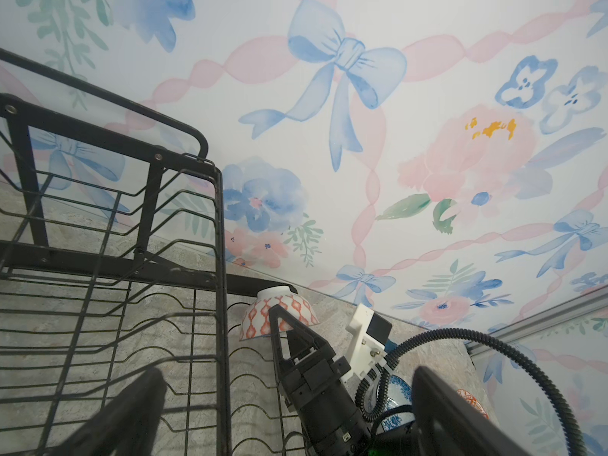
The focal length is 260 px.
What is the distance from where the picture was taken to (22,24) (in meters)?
0.25

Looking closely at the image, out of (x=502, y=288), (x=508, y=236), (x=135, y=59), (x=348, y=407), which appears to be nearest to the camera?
(x=348, y=407)

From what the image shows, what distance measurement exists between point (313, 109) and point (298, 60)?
55 mm

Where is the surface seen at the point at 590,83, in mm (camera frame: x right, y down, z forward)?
(352, -166, 344)

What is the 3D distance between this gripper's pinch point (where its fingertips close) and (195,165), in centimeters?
19.9

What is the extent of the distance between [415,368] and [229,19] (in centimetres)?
70.0

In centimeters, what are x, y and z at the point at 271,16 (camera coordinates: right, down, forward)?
(-3.5, -20.5, 26.9)

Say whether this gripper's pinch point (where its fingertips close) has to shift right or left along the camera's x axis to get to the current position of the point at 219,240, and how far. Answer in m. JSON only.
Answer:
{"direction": "left", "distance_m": 0.061}

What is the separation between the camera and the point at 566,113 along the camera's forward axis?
14.44 inches

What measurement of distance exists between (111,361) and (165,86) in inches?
12.30

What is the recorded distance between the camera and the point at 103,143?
0.20 meters

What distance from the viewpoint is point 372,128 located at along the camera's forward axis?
358mm

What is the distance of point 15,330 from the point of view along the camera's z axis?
0.835 feet

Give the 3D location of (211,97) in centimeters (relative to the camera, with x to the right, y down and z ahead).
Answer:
(-11.6, -15.1, 31.4)

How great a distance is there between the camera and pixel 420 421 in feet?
0.29

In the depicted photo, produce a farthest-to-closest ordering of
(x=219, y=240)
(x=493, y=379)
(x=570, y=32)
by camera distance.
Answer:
(x=493, y=379)
(x=570, y=32)
(x=219, y=240)

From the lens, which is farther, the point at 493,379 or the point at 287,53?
the point at 493,379

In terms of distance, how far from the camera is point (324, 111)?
0.34m

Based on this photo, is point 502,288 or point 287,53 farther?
point 502,288

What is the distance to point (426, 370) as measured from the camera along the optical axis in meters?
0.09

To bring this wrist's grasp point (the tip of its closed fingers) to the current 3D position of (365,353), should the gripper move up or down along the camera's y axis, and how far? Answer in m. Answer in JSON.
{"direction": "down", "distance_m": 0.085}

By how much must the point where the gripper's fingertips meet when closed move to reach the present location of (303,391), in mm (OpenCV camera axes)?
(5, 96, 153)

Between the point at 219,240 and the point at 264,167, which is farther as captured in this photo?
the point at 264,167

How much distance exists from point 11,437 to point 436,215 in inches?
24.15

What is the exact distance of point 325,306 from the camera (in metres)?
0.57

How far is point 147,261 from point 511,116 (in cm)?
50.9
